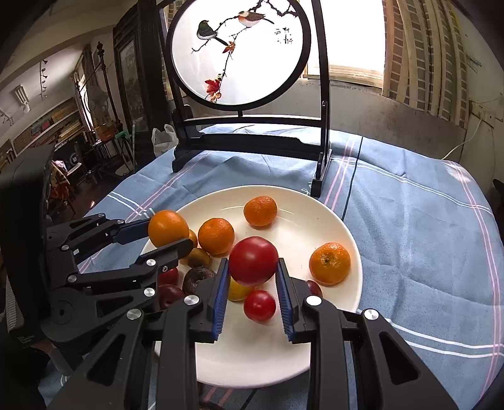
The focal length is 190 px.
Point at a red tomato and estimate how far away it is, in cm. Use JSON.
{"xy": [254, 256], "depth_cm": 10.7}
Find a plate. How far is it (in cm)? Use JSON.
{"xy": [251, 355], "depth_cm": 14.3}
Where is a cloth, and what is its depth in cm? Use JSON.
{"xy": [392, 219], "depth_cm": 24.2}
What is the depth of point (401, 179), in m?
0.310
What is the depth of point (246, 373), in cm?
12.0
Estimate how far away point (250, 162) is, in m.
0.413
